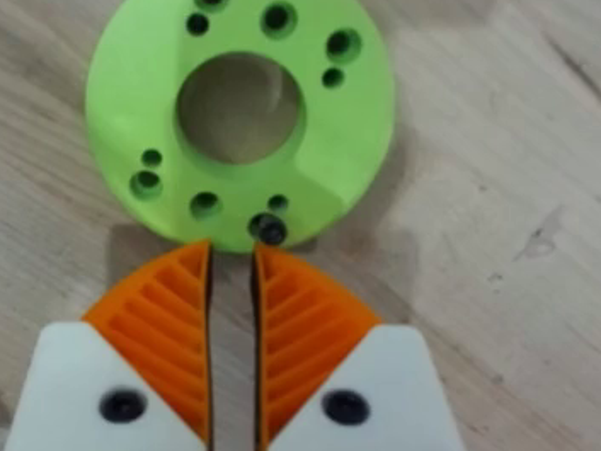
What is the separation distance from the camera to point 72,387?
14.1 cm

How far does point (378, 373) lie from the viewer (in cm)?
14.5

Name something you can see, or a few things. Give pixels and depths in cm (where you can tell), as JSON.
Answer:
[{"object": "lime green ring-shaped disc", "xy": [244, 106]}, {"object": "small black screw", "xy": [266, 225], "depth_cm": 19.2}]

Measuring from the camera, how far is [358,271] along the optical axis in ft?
0.735

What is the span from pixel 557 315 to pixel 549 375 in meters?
0.026

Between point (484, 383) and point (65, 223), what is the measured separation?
0.550 feet

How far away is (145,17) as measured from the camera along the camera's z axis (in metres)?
0.167

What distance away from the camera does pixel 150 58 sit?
0.171 m

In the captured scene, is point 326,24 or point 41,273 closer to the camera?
point 326,24

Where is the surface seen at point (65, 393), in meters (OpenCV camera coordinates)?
(-0.055, 0.039, 0.139)

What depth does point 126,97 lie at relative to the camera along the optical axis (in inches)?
6.85

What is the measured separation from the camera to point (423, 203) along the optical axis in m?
0.218

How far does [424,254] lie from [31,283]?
0.139 m

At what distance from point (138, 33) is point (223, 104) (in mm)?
37

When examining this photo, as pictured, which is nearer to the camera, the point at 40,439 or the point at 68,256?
the point at 40,439

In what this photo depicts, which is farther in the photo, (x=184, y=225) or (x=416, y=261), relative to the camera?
(x=416, y=261)

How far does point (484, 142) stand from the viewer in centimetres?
21.2

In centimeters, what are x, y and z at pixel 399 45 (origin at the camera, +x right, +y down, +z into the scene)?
(2.9, -5.5, 19.7)
